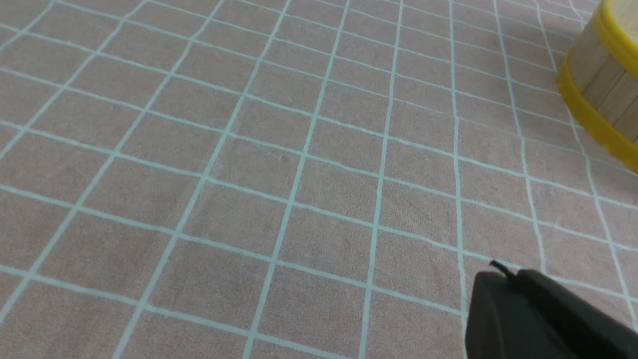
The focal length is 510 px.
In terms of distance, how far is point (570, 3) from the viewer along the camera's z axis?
0.601 metres

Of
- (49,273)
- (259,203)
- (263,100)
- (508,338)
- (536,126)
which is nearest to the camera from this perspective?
(508,338)

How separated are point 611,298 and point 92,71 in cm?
32.6

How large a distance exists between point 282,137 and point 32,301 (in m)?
0.160

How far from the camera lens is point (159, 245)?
235 mm

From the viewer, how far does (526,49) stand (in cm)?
48.1

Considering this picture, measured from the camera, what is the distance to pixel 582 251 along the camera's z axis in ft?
1.010

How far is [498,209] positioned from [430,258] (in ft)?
0.230

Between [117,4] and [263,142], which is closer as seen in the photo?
[263,142]

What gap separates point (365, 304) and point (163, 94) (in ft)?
0.569

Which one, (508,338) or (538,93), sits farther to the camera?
(538,93)

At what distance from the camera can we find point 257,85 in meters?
0.341

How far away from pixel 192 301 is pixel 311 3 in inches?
12.15

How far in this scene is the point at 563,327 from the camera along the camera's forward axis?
0.307 feet

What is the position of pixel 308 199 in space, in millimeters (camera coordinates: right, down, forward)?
(-6, 11, 280)

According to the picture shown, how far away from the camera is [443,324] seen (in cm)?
24.6

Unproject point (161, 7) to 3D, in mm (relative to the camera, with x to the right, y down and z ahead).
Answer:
(-116, -127, 378)

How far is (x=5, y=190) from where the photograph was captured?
235 millimetres

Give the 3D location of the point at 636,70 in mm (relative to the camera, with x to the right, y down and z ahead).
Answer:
(220, -76, 362)

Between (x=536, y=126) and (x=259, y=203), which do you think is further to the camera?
(x=536, y=126)

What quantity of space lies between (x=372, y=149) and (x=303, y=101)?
0.188 ft

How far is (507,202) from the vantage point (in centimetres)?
32.2

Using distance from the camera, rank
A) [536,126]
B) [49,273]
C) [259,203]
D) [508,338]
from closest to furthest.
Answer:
[508,338] < [49,273] < [259,203] < [536,126]
